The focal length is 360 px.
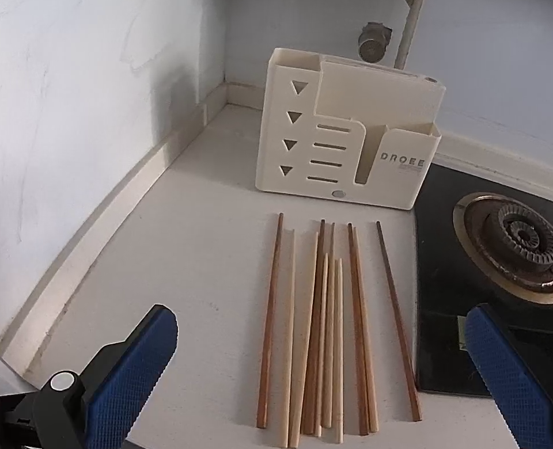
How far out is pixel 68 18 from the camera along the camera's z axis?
0.217 metres

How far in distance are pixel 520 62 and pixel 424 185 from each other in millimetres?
273

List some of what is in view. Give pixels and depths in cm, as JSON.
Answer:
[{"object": "chopsticks", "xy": [332, 332], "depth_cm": 30.2}, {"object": "cream holder", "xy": [350, 142], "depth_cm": 37.8}]

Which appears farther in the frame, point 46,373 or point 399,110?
point 399,110

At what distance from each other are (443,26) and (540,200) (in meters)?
0.336

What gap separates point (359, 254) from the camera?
37.2 centimetres

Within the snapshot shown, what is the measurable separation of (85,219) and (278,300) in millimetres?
212

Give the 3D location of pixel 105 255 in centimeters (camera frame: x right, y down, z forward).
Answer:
(-18.3, 3.4, 34.3)

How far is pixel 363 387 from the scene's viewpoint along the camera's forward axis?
265 mm

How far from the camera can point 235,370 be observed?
272 millimetres

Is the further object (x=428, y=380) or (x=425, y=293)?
(x=425, y=293)

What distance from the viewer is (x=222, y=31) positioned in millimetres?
520

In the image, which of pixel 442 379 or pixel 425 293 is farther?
pixel 425 293

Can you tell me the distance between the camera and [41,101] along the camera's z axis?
22.7 cm

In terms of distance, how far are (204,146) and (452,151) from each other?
41.5 cm

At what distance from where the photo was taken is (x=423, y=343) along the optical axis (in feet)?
0.965

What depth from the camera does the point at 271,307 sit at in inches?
12.52

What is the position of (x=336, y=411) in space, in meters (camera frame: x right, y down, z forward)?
(0.043, 0.149, 0.249)
